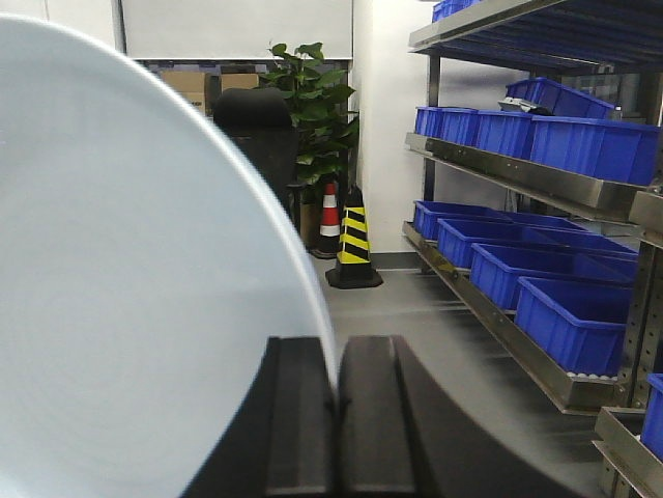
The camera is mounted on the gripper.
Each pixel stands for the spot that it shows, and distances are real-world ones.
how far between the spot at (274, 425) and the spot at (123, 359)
8.2 cm
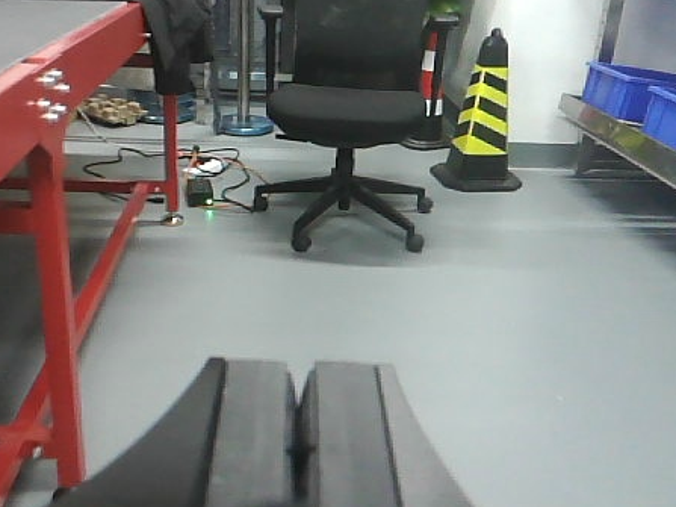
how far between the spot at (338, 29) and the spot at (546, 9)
100.8 cm
